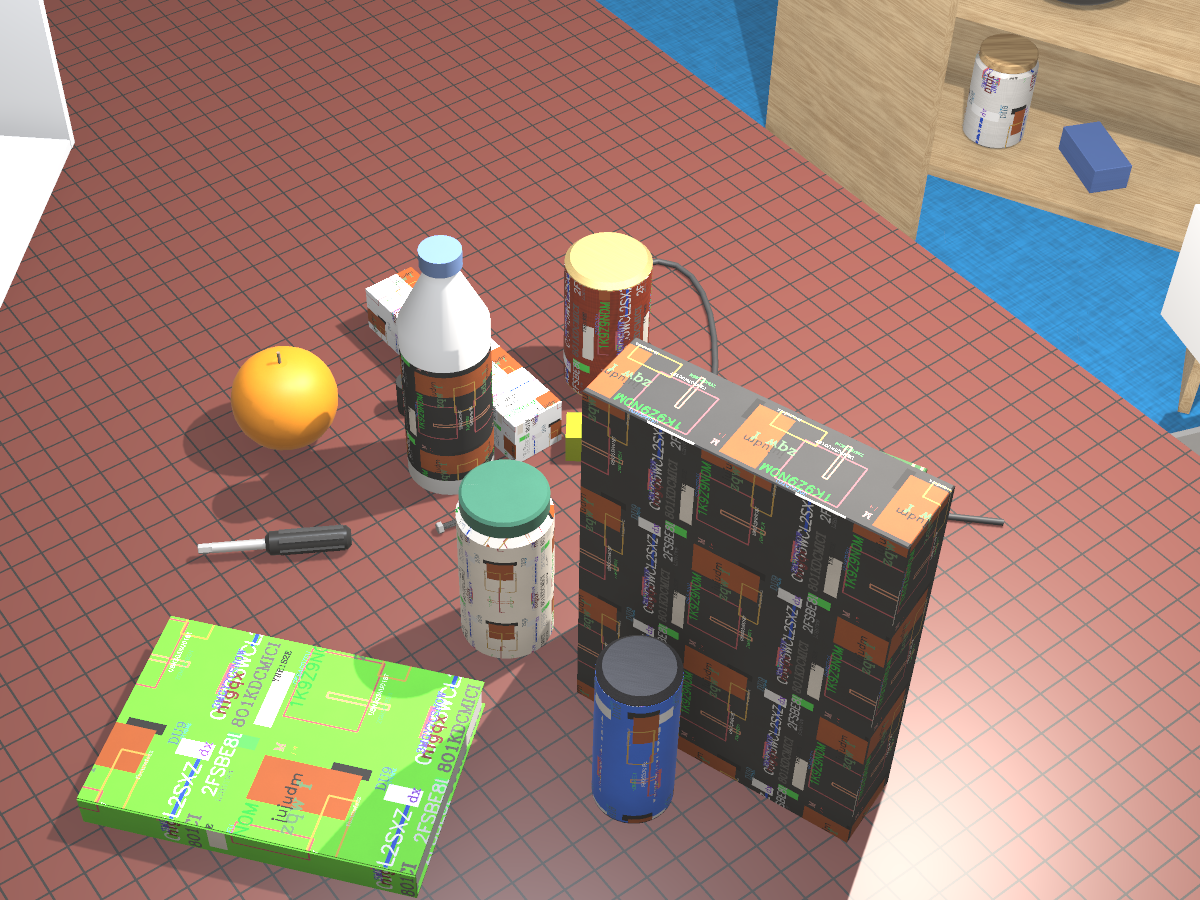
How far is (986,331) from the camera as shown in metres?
1.536

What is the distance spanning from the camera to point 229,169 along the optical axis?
1.664 metres

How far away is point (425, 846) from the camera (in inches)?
45.72

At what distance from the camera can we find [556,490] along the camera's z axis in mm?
1404

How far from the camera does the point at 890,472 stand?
1030 mm

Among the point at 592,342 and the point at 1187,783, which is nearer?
the point at 1187,783

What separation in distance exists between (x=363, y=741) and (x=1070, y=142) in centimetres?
176.3

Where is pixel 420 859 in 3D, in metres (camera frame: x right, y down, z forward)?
(-0.110, 0.251, 1.155)

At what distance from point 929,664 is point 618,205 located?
539 mm

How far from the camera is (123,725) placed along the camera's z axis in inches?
48.01

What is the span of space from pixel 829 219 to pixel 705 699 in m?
0.583

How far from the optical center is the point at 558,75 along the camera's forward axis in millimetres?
1772

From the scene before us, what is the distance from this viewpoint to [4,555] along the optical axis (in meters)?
1.350

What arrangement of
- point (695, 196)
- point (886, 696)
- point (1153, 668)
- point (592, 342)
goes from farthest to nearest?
point (695, 196)
point (592, 342)
point (1153, 668)
point (886, 696)

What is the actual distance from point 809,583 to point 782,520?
0.147 feet

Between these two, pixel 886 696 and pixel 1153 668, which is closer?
pixel 886 696

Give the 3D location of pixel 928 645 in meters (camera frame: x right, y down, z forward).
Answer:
(0.228, 0.136, 1.310)

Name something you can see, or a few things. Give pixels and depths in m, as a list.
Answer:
- jar [505, 558]: 1.212 m
- screwdriver [289, 541]: 1.342 m
